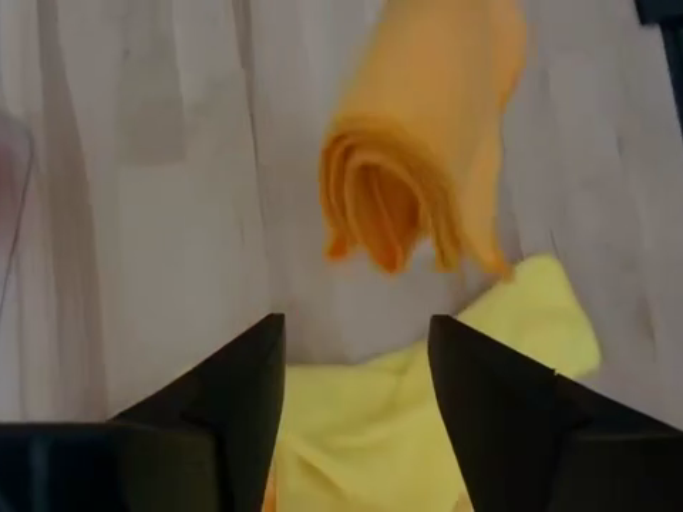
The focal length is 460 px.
What's the depth of the spot at pixel 255,101 in this frame? Roughly is fine. Answer: 13 inches.
Give the depth of the spot at pixel 39,300 relative to the camera. Roughly is fine. Answer: 11 inches.
Looking at this photo, would you say the spot at pixel 649,59 is nearer to the camera than the spot at pixel 305,154? Reply YES or NO. Answer: NO.
Who's farther from the camera here, the spot at pixel 595,411 or the spot at pixel 188,260? Answer: The spot at pixel 188,260.
How far is the spot at pixel 252,212 from me, looking through this camera? Roughly is fine. Answer: 12 inches.
How far is the spot at pixel 252,212 away from the spot at pixel 595,411? Roughly is fine. Answer: 11 inches.
Estimate the real-world distance between the spot at pixel 255,101 and the spot at pixel 649,59. Roughly is fine. Answer: 12 inches.
